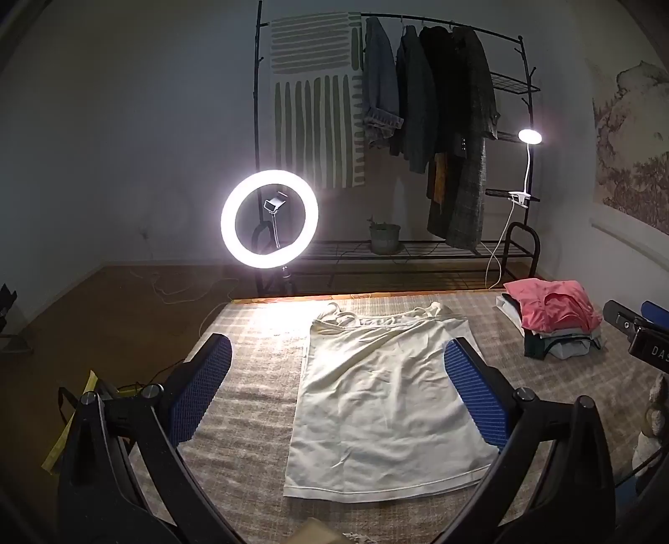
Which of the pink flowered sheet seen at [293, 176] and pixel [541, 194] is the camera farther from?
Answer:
Not found.
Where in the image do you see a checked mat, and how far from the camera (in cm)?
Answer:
[259, 347], 51 cm
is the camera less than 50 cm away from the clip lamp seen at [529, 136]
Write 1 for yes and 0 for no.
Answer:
0
